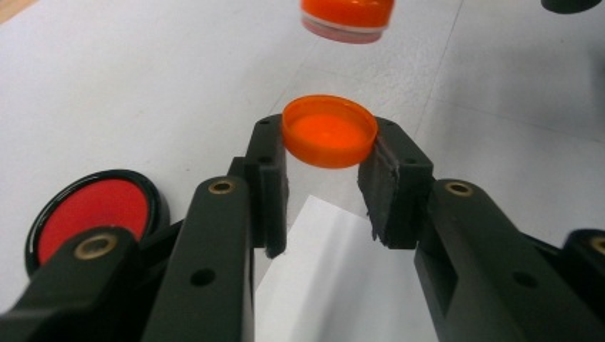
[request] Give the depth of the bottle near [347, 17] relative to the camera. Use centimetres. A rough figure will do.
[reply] The bottle near [347, 17] lies at roughly 8 cm from the camera.
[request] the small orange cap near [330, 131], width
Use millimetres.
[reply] A gripper closing on the small orange cap near [330, 131] needs an opening of about 31 mm.
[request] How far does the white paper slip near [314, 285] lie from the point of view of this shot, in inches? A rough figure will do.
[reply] From the lens, the white paper slip near [314, 285] is about 6 in away.
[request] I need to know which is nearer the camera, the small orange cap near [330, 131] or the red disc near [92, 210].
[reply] For the small orange cap near [330, 131] versus the red disc near [92, 210], closer to the camera is the small orange cap.
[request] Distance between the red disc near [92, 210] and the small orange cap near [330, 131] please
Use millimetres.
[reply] distance from the red disc near [92, 210] to the small orange cap near [330, 131] is roughly 136 mm
